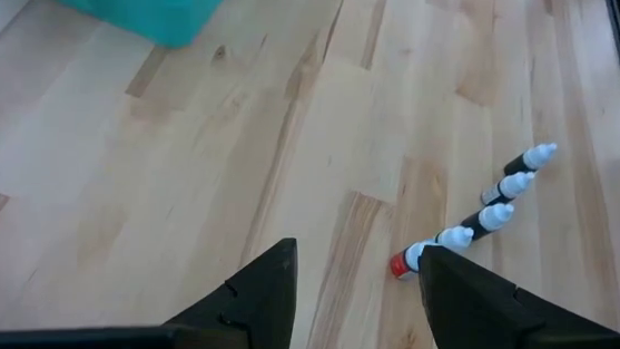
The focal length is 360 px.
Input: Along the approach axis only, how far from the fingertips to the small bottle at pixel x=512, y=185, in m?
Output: 0.167 m
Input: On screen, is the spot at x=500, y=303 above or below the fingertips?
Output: below
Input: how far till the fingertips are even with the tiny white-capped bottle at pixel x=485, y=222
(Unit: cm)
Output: 14.2 cm
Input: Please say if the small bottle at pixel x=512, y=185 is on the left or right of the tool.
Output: right
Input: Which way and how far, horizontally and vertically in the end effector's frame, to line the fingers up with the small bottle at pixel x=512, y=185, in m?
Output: right: 0.131 m / down: 0.034 m
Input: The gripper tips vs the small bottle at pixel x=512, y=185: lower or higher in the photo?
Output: lower
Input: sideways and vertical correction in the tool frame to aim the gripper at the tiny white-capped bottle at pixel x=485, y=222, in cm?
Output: right: 10.3 cm / down: 5.4 cm
